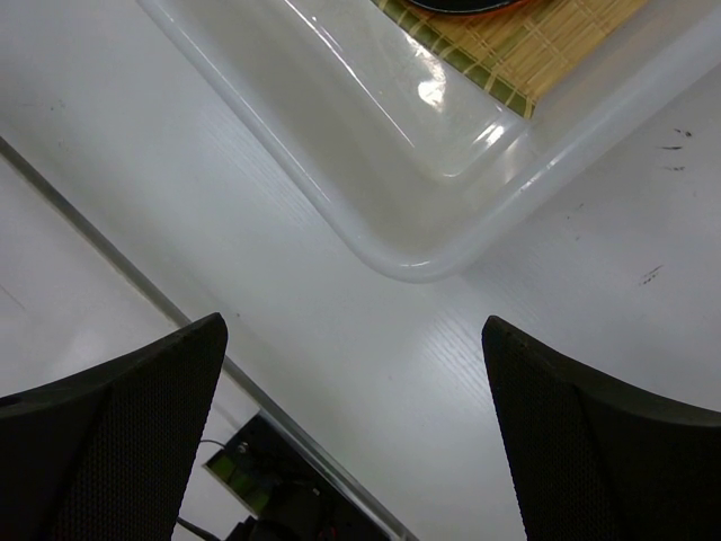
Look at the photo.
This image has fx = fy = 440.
The depth at the spot at pixel x=36, y=471 is 6.6 cm.
Along the camera's viewing axis, the spot at pixel x=421, y=136 is 32.7 cm out.
The spot at pixel x=254, y=277 has a depth from the camera of 41.2 cm.
With the spot at pixel x=177, y=41 set to zero depth, the spot at pixel x=285, y=481 sits at 22.2 cm.
The distance from the camera to the spot at pixel x=371, y=285 comes out to 38.0 cm.
